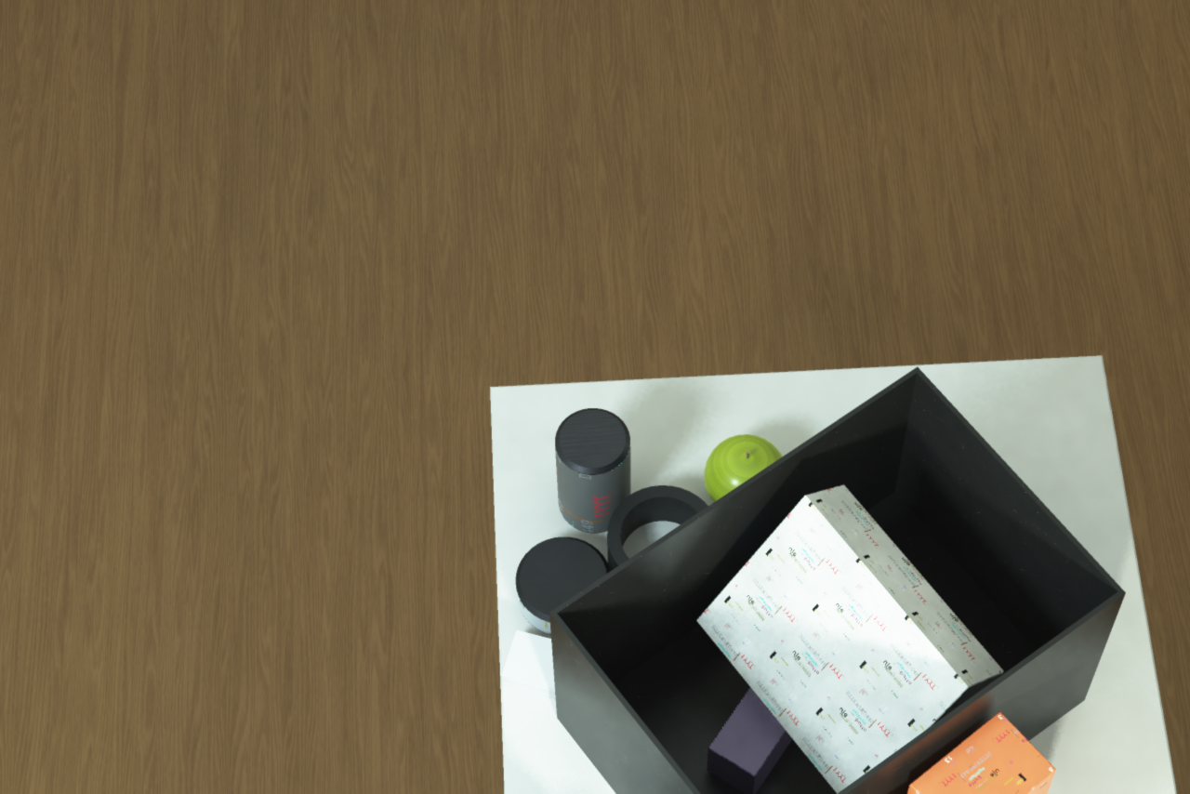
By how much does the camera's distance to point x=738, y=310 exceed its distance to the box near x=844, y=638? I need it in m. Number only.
1.17
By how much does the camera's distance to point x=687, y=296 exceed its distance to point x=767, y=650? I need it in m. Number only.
1.14
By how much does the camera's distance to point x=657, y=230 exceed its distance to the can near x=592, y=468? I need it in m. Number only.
1.11
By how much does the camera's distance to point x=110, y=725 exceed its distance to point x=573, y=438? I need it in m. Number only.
0.77
